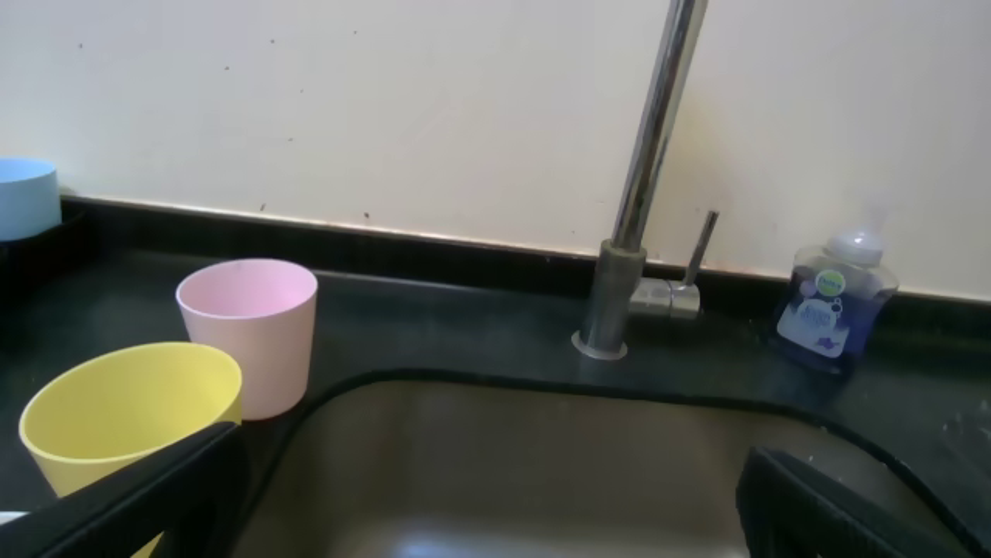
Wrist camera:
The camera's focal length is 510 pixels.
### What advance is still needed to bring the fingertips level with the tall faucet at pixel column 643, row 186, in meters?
0.262

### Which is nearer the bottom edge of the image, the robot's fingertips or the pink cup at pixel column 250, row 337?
the robot's fingertips

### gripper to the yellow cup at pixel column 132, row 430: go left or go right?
left

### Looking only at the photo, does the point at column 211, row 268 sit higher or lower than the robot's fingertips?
higher

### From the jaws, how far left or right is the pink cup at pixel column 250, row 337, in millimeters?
139 left

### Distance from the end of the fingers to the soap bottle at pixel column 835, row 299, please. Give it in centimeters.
39.1

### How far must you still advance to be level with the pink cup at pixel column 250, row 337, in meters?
0.131

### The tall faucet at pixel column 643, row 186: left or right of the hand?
right

